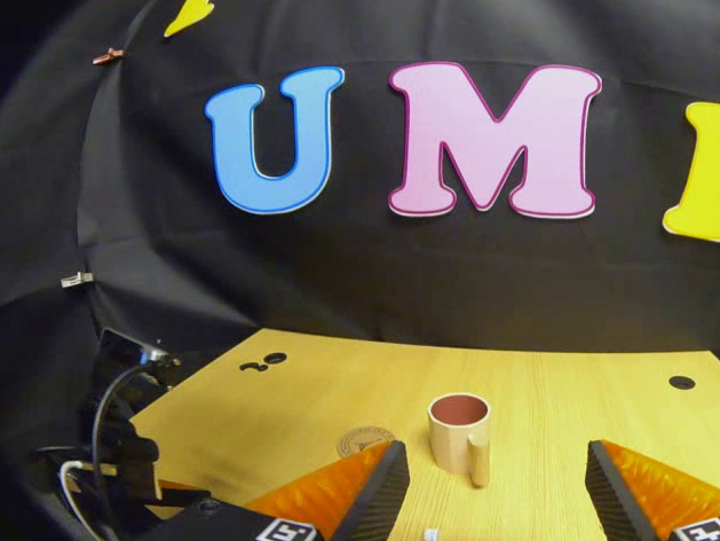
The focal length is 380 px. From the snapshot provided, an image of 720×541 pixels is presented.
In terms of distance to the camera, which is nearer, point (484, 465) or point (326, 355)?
point (484, 465)

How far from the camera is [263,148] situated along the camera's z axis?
681 millimetres

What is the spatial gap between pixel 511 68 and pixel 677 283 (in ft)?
1.76

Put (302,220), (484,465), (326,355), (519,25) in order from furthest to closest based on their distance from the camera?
(326,355) → (302,220) → (519,25) → (484,465)

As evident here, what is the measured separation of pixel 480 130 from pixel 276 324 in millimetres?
690

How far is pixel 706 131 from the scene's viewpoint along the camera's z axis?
37.0 centimetres

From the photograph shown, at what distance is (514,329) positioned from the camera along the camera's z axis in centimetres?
65.4

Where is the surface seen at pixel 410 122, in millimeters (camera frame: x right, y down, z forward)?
(67, -280, 571)

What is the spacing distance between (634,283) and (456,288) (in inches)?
13.20

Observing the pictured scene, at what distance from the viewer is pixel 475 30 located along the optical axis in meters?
0.49

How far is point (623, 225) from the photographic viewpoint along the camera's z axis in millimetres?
497

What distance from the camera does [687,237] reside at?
17.68 inches

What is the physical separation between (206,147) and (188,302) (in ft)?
1.41

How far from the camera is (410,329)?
2.485ft

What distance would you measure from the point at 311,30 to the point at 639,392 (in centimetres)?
95.7

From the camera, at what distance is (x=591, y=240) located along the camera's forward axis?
20.76 inches

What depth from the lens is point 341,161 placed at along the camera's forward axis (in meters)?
0.64

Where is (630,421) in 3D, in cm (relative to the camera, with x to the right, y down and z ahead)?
(36.4, 25.2, 37.8)

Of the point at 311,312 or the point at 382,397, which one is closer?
the point at 382,397

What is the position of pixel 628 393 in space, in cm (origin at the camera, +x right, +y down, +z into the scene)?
(41.4, 23.2, 44.2)

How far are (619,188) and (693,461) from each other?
1.641 ft

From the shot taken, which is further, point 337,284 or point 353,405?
point 337,284

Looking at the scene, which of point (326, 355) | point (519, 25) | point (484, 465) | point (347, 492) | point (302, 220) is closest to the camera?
point (347, 492)
